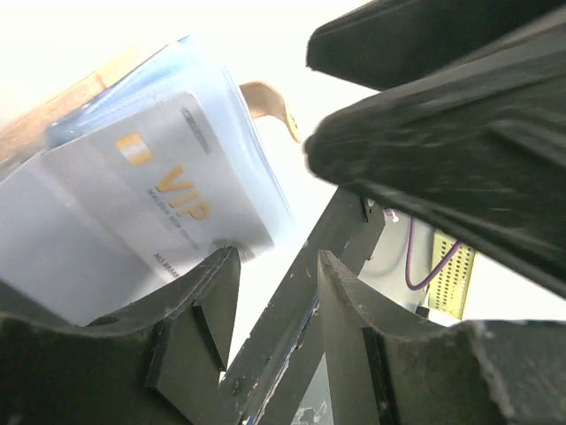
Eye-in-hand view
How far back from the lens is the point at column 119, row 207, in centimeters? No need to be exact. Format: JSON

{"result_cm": 13}

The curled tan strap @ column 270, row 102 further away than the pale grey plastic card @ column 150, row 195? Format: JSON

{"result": true}

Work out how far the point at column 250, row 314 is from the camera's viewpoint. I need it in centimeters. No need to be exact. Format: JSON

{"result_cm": 23}

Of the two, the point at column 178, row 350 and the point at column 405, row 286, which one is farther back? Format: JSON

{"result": "point at column 405, row 286"}

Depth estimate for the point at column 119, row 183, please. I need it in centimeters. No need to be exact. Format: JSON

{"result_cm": 12}

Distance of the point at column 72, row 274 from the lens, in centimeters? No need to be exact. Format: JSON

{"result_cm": 12}

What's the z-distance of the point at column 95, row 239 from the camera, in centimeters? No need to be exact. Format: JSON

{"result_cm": 13}

